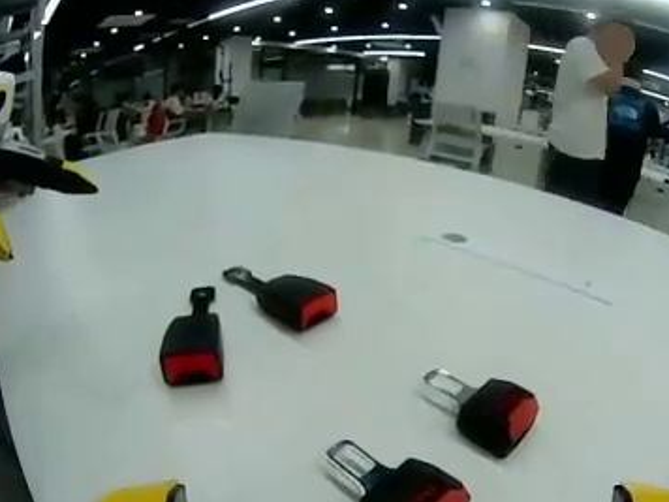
Pixel x=322, y=12 has a depth from the camera of 5.8 meters.
In the real scene, pixel x=322, y=12 and pixel x=444, y=220 are separated by 6.5 meters, point to point.
Measured from the camera, pixel x=177, y=395 is 0.3 meters away.
